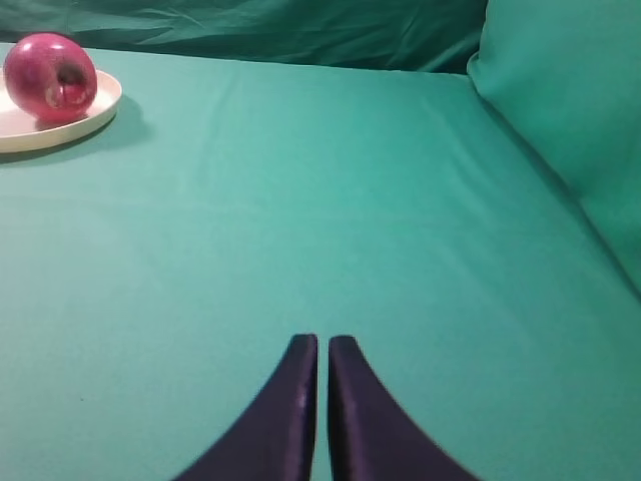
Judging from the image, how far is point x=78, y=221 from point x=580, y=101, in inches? 16.4 inches
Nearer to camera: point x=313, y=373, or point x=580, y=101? point x=313, y=373
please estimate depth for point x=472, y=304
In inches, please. 13.1 inches
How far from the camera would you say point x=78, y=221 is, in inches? 14.9 inches
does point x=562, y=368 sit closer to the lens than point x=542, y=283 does yes
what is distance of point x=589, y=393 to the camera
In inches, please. 11.1 inches
